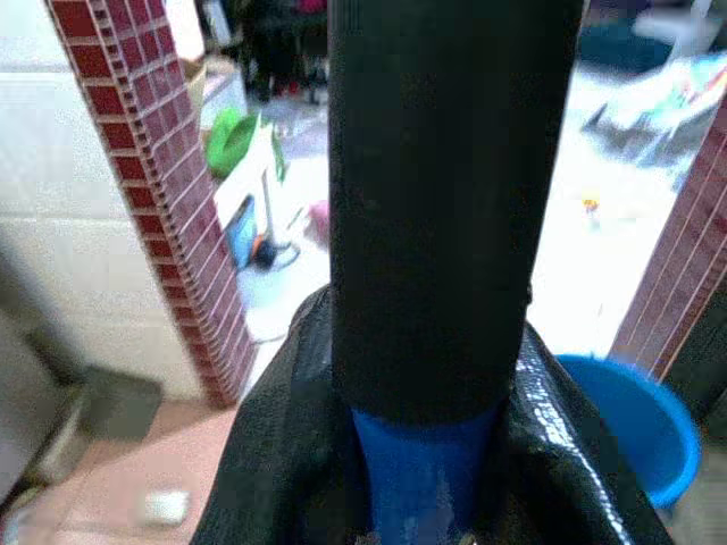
Q1. How far apart are the surface at (77,480) and the surface at (175,281) in real space, point to point?
A1. 484 mm

Q2. From the camera, how far is the surface at (175,281)?
A2. 807 mm

Q3. Please verify whether the lens is less than 1000 mm from the surface at (113,245). Write 1 for yes and 0 for no.
A3. 1

Q4. Seen from the camera, which is farther off, the surface at (128,211) or the surface at (77,480)?
A4. The surface at (77,480)

Q5. Estimate depth: the surface at (141,128).
A5. 638 mm

Q6. Straight-line distance, the surface at (128,211) to the surface at (670,380)?
A6. 1008 mm

Q7. Along the viewing direction, how far away is the surface at (670,380)?
A7. 869 mm

Q8. Range to the surface at (208,357)?
A8. 925 mm

